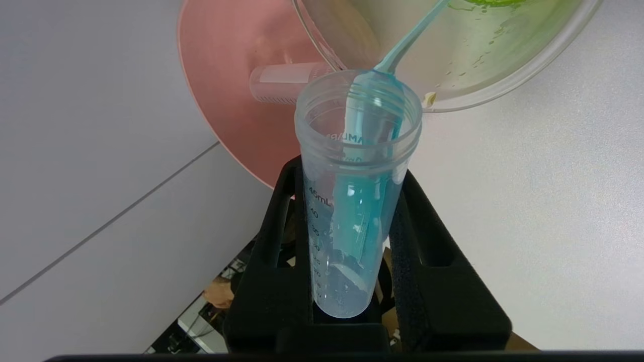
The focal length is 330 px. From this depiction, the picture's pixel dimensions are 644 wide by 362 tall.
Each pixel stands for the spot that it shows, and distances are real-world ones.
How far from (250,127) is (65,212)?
0.18 m

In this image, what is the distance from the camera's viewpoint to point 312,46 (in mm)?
239

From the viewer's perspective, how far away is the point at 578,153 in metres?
0.18

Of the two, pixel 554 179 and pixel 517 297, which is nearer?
pixel 554 179

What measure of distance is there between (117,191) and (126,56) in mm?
136

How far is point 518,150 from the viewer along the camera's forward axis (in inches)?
8.09

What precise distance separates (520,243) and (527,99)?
12.1cm

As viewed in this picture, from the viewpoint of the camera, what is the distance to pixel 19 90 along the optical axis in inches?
8.11

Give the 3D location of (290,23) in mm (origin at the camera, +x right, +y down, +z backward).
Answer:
(-21, -111, -231)

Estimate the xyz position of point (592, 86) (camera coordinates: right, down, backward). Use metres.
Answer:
(0.138, -0.047, -0.162)

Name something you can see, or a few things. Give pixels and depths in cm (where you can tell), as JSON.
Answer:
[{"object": "thin blue stream", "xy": [410, 37]}, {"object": "beaker", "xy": [478, 66]}, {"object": "pink bowl", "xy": [226, 75], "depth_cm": 24.9}, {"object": "clear tube", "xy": [282, 83]}]

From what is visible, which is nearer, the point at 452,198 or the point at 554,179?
the point at 554,179

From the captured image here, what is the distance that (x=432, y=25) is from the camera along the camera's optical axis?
0.19 meters

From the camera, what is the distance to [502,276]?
0.28 metres

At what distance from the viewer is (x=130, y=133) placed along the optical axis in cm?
29.5

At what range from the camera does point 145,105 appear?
0.29 metres

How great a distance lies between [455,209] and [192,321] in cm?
249.3

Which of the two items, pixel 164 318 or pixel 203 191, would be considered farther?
pixel 164 318
